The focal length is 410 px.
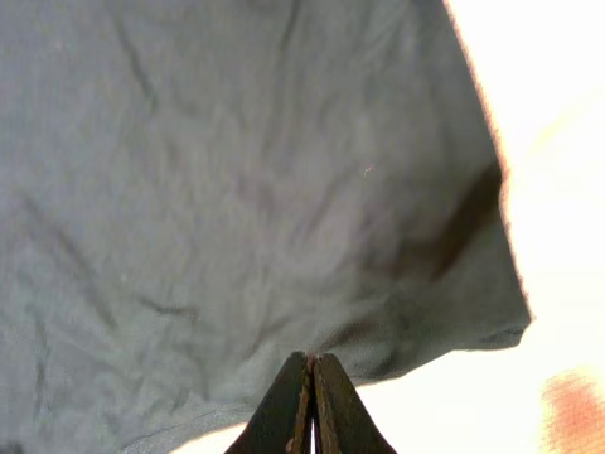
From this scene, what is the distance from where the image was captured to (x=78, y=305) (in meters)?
0.24

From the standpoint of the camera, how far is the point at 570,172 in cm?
15.2

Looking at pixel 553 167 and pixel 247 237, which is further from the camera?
pixel 247 237

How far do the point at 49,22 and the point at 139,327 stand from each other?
0.16 meters

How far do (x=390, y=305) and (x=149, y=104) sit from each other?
14.4 centimetres

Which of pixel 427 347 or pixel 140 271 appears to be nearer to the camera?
pixel 427 347

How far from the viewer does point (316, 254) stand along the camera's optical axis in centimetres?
18.9

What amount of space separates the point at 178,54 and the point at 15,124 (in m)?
0.10

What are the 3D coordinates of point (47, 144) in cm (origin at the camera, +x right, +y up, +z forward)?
(-13.0, 4.2, 21.0)

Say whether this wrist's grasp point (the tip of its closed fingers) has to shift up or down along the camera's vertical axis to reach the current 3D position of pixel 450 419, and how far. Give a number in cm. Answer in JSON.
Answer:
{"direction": "down", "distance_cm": 5.9}

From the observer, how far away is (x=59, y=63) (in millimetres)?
194

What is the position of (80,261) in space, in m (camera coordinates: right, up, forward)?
(-0.122, -0.019, 0.227)

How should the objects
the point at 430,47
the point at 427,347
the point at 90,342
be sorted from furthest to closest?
the point at 90,342 → the point at 427,347 → the point at 430,47

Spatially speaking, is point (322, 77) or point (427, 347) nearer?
point (322, 77)

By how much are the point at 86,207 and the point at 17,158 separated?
46 mm

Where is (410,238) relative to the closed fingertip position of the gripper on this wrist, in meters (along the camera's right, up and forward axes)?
(0.045, 0.029, 0.080)

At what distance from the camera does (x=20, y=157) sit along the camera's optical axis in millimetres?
216

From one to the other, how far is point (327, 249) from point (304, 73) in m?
0.08

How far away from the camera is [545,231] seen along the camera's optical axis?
0.16 m

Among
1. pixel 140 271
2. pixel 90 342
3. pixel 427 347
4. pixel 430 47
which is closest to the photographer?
pixel 430 47

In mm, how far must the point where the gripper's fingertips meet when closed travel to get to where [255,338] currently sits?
122

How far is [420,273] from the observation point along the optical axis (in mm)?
178

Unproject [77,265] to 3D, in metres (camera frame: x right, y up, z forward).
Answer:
(-0.124, -0.021, 0.228)

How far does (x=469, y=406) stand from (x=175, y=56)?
8.27 inches

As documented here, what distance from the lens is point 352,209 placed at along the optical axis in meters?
0.18

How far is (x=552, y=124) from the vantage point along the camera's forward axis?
0.15 metres

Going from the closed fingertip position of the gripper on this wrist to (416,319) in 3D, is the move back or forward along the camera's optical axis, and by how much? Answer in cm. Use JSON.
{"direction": "forward", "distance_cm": 8.9}
